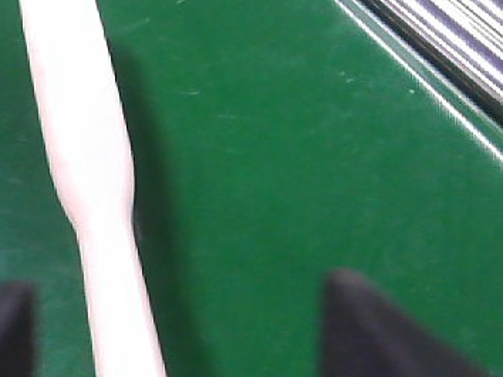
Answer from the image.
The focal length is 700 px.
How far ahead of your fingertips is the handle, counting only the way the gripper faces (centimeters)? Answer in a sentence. It's 20cm.
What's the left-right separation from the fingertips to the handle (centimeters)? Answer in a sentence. My estimate is 4cm left.
